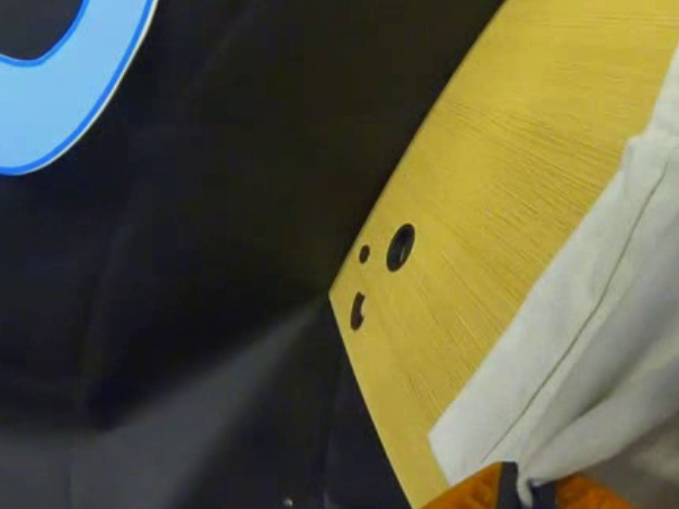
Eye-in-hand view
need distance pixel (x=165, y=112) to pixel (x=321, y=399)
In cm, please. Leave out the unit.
46.9
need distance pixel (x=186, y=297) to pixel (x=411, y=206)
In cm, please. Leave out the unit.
31.2
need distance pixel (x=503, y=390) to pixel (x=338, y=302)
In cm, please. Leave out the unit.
39.2
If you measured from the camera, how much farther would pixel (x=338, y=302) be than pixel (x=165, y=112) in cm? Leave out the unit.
14.8
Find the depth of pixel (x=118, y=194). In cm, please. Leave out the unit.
54.7
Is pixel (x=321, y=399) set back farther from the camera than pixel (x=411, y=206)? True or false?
true
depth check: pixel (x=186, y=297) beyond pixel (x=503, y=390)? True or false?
true
